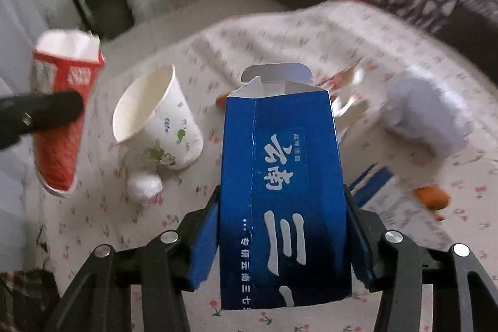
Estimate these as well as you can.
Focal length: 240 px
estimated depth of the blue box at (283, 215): 10 centimeters
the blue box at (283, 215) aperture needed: 5 centimeters
